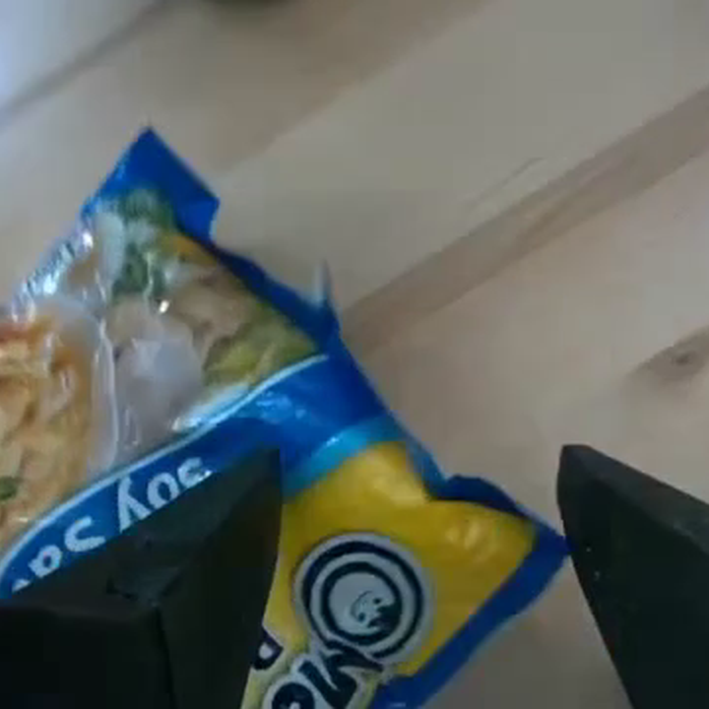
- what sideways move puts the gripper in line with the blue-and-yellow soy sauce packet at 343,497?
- 0.013 m to the left
